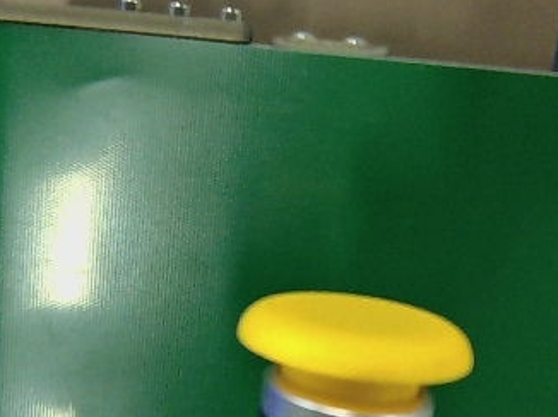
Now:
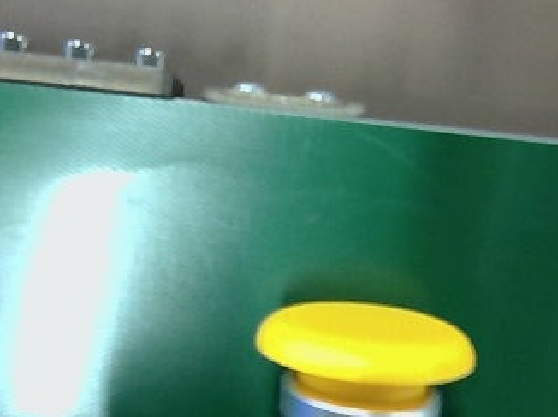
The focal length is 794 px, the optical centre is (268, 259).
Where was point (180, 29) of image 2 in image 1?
out of view
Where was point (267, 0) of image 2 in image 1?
out of view
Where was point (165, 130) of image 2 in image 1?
[245, 69]
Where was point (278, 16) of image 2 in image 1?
out of view
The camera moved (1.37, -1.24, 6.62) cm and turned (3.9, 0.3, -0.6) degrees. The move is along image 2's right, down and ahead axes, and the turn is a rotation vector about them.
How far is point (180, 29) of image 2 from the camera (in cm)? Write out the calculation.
In image 1: out of view, so can't triangulate
Estimated depth ≈ 22.6 cm
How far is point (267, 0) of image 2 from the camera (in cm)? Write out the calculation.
In image 1: out of view, so can't triangulate
Estimated depth ≈ 22.5 cm
